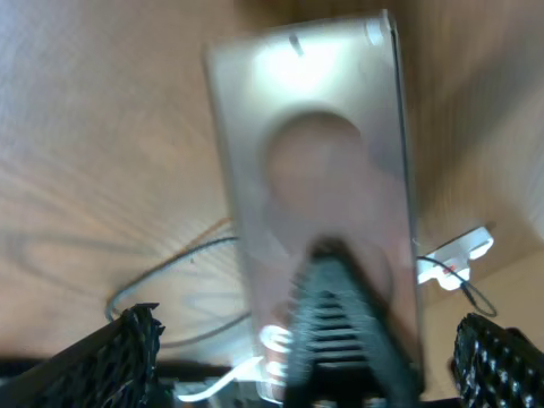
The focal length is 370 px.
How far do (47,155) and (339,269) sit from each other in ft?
0.550

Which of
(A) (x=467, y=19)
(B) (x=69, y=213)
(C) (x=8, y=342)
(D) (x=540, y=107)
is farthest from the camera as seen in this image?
(C) (x=8, y=342)

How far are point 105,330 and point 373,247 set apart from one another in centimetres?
10.7

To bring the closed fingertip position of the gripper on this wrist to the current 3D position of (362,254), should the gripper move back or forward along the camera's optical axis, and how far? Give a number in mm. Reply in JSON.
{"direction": "forward", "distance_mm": 62}

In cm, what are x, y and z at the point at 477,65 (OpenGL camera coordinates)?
(15.1, 10.2, -25.6)

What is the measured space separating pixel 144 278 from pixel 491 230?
1.784 ft

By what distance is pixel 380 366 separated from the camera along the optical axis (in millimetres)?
153

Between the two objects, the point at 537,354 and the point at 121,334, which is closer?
the point at 537,354

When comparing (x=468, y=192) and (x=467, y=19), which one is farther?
(x=468, y=192)

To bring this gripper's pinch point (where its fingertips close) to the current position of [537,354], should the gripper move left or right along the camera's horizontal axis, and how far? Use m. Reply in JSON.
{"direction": "right", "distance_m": 0.043}

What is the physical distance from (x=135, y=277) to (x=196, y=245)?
63 millimetres

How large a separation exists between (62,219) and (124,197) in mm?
41

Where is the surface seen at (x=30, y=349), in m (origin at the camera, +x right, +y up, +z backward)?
(-0.233, -0.142, -0.379)

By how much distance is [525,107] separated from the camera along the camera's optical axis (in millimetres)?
320

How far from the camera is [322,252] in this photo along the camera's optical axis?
159mm

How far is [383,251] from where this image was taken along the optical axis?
0.511 feet

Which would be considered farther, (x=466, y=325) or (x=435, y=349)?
(x=435, y=349)

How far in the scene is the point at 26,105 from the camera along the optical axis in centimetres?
18.4

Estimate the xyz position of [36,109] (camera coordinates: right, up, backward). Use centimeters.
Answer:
(-11.2, 4.5, -18.7)

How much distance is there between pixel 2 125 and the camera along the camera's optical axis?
18.8cm

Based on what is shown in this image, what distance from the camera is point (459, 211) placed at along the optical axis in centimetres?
47.3

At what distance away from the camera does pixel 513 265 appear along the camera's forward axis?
2.862ft

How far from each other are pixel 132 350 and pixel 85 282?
0.848 ft

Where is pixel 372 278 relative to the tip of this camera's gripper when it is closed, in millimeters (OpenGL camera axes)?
(36, 1, -64)

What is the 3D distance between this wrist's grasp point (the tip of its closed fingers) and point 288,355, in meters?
0.075

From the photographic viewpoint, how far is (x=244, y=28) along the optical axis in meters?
0.184

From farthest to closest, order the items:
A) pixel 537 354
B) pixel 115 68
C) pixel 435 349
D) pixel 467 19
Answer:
pixel 435 349, pixel 467 19, pixel 115 68, pixel 537 354
